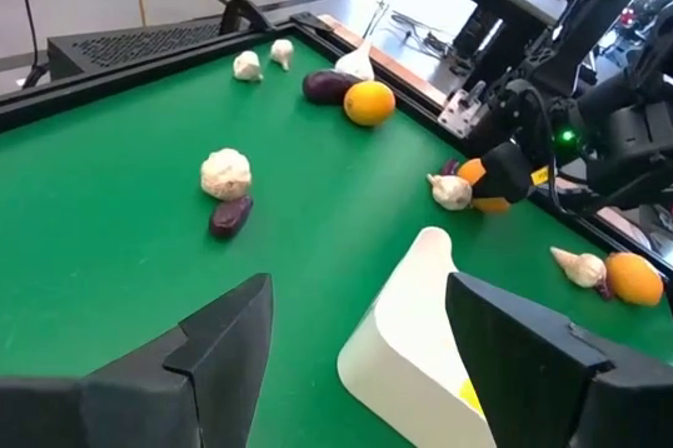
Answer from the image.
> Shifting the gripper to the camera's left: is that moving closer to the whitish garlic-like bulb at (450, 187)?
No.
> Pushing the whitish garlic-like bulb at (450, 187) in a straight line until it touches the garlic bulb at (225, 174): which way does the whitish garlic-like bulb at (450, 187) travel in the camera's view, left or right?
Left.
